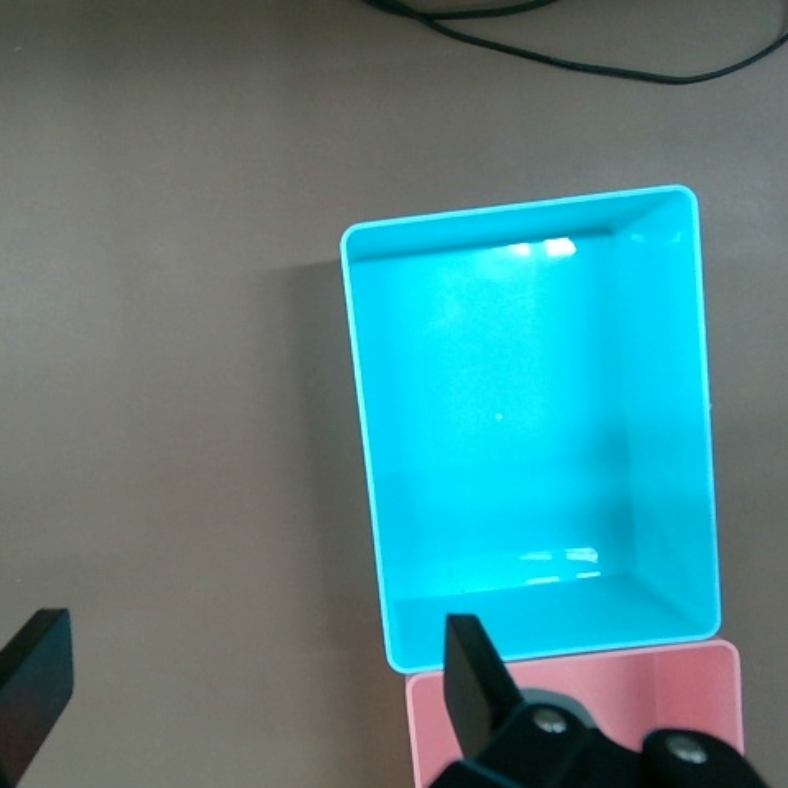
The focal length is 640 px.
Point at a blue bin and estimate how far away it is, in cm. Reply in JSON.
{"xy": [529, 348], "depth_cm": 52.5}
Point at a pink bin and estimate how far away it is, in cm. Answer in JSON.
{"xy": [636, 690], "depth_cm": 55.1}
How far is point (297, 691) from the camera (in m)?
0.563
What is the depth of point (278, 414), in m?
0.540
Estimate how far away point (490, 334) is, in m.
0.525
